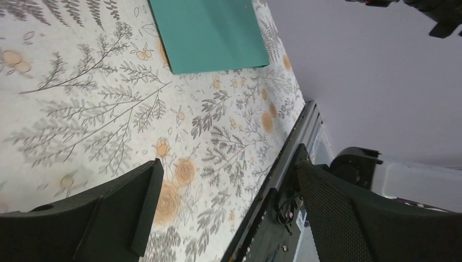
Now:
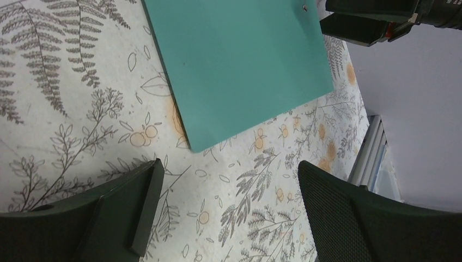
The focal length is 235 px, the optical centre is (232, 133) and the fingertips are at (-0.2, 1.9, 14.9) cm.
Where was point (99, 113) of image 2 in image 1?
[120, 34]
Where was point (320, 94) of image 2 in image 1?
[260, 65]
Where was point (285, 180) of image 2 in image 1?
[237, 115]
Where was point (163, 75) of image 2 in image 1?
[154, 24]
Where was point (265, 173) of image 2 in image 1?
[221, 105]
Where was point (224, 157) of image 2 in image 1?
[193, 84]
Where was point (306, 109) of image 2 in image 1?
[250, 75]
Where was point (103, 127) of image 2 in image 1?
[122, 42]
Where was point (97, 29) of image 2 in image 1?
out of view
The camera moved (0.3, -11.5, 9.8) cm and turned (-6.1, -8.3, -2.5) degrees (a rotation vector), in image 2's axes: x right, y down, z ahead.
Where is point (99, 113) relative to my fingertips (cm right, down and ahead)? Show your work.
Match in image 1: (120, 34)
Lens distortion: small
Without the rotation = (120, 34) rotated by (6.1, 8.3, 2.5) degrees = (160, 5)
Disparity in y = 5 − 113 = -108 px
Pixels from centre = 5 − 133 = -128 px
Depth = (focal length × move down − pixels from centre × move ahead) ÷ disparity = (235 × (-11.5) − (-128) × 9.8) ÷ (-108) = (-2702.5 − (-1254.4)) ÷ (-108) = -1448.1 ÷ (-108) = 13.4 cm
Right of the camera = (x − centre x) × depth ÷ focal length = (99 − 232) × 13.4 ÷ 235 = -7.6 cm
Down from the camera = (y − centre y) × depth ÷ focal length = (113 − 133) × 13.4 ÷ 235 = -1.1 cm
From the fingertips = (right, down, depth) − fingertips = (-7.6, -1.1, 13.4) − (-0.2, 1.9, 14.9) = (-7.4, -3.0, -1.5) cm
Between the fingers? no
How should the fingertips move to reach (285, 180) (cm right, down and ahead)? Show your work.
Match in image 1: (237, 115)
Lens distortion: small
Without the rotation = (237, 115) rotated by (6.1, 8.3, 2.5) degrees = (273, 90)
Disparity in y = 90 − 180 = -90 px
Pixels from centre = 90 − 133 = -43 px
Depth = (focal length × move down − pixels from centre × move ahead) ÷ disparity = (235 × (-11.5) − (-43) × 9.8) ÷ (-90) = (-2702.5 − (-421.4)) ÷ (-90) = -2281.1 ÷ (-90) = 25.3 cm
Right of the camera = (x − centre x) × depth ÷ focal length = (285 − 232) × 25.3 ÷ 235 = 5.7 cm
Down from the camera = (y − centre y) × depth ÷ focal length = (180 − 133) × 25.3 ÷ 235 = 5.1 cm
From the fingertips = (right, down, depth) − fingertips = (5.7, 5.1, 25.3) − (-0.2, 1.9, 14.9) = (5.9, 3.2, 10.4) cm
Between the fingers? no
